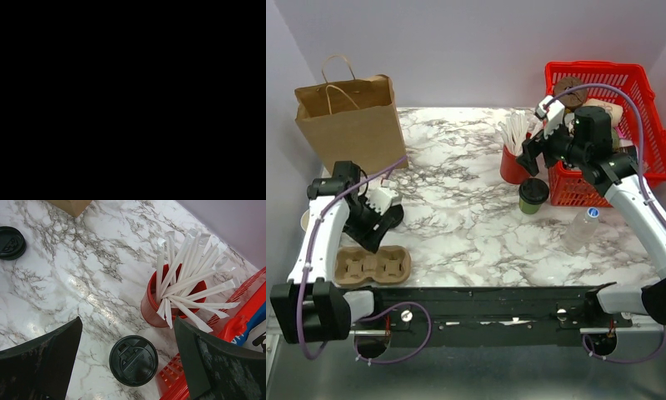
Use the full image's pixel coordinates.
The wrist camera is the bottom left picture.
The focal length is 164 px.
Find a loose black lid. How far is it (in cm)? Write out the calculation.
Pixel: (10, 241)
Opposite edges: (13, 227), (13, 259)
Span in pixels = 259 − 227 = 32 px
Real span ≈ 8.9 cm
Depth = focal length × real span ÷ span in pixels = 164 × 8.9 ÷ 32 = 45.6 cm
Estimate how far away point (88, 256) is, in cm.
46.7
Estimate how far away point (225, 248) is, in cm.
25.9
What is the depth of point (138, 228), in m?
0.50
